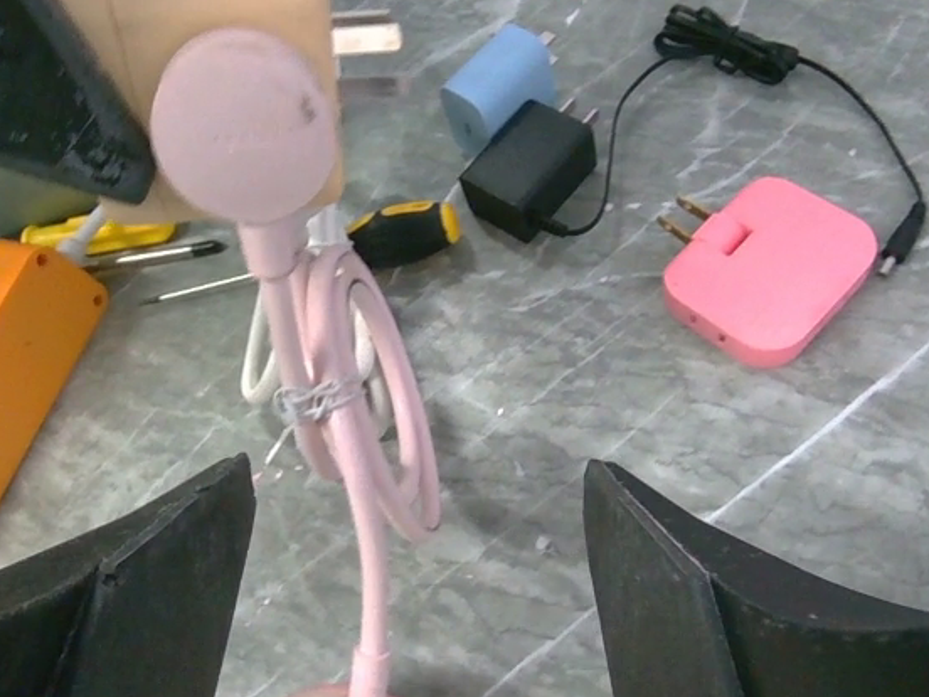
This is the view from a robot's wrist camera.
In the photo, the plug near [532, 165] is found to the right of the gripper.
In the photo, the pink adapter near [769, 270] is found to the right of the gripper.
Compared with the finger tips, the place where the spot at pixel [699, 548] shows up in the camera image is lower.
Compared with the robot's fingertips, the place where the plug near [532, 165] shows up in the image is higher.
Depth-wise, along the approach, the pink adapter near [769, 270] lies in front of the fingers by 0.12 m.
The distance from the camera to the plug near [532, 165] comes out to 0.30 m.
